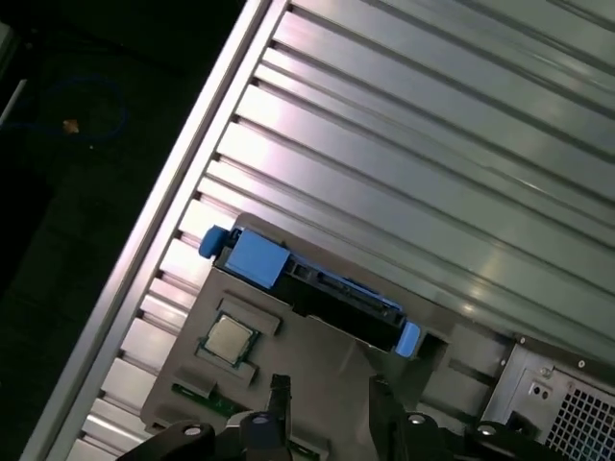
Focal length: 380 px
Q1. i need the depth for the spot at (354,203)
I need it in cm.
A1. 35.1 cm

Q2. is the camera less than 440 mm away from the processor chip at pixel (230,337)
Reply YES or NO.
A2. YES

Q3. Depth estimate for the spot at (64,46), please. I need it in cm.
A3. 117.3 cm

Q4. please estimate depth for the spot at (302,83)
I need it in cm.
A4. 35.6 cm

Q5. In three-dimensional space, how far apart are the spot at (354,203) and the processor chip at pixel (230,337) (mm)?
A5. 162 mm

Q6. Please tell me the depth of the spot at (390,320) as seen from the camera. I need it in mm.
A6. 193 mm

